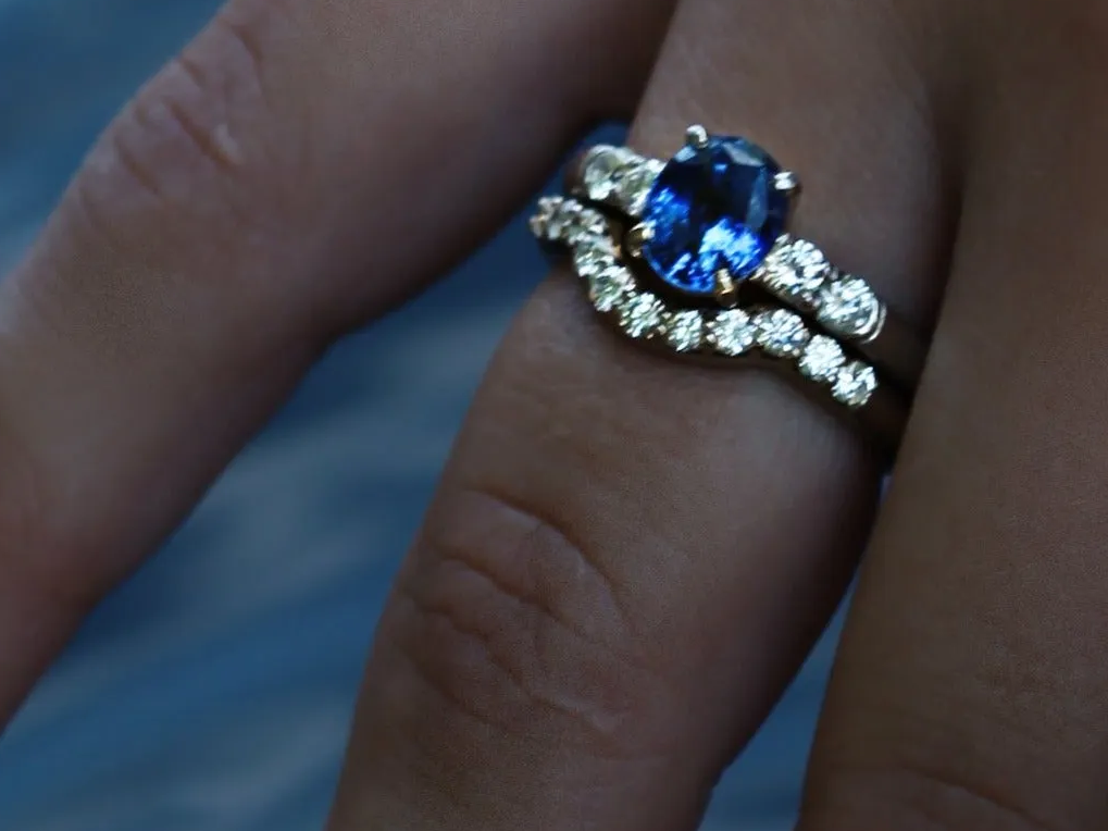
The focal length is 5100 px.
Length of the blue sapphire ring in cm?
1.9 cm
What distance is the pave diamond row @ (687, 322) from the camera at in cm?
24.4 cm
